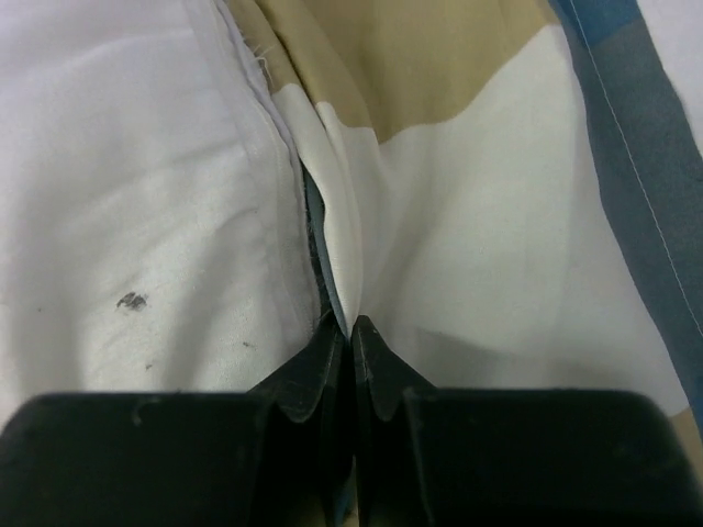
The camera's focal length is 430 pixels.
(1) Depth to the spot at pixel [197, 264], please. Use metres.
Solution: 0.163m
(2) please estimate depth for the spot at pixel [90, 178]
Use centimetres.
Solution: 17.2cm
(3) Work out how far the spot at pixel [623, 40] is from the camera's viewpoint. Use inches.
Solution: 7.6in
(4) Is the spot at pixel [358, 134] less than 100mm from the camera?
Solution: no
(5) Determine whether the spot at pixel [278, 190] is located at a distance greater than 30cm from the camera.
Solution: no
